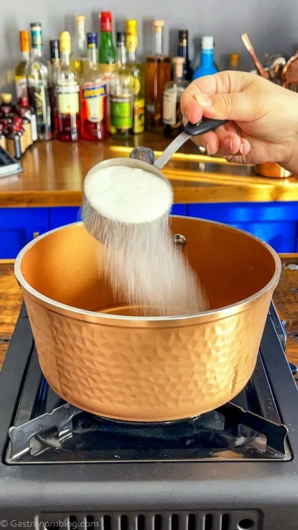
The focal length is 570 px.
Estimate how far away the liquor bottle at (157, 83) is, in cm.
192.4
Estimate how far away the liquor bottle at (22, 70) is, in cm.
184.8
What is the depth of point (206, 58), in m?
1.802
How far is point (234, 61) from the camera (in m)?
1.921
